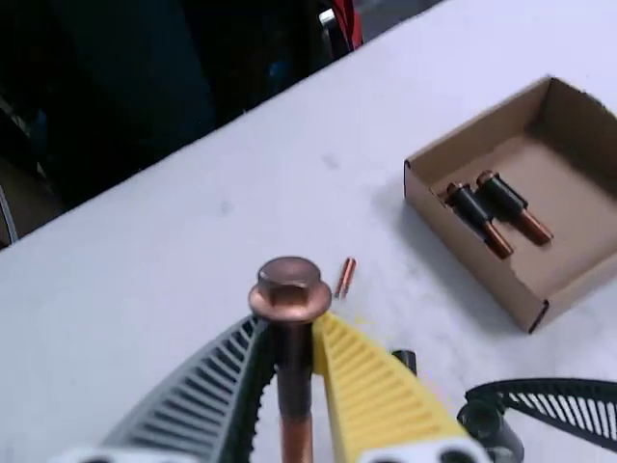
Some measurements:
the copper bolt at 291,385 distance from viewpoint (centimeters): 12.1
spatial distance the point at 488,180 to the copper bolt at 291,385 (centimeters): 29.4
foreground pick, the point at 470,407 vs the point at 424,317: point at 470,407
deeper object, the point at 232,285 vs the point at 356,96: point at 356,96
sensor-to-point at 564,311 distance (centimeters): 30.6
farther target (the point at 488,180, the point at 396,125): point at 396,125
